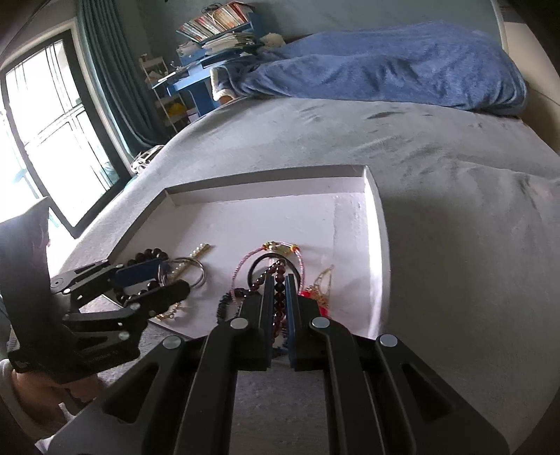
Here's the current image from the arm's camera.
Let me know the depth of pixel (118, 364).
Approx. 8.2 centimetres
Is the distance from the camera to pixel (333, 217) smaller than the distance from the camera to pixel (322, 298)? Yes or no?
No
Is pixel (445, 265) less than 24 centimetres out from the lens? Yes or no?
Yes
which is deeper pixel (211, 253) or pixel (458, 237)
Pixel (211, 253)
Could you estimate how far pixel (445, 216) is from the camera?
Approx. 17.5 centimetres
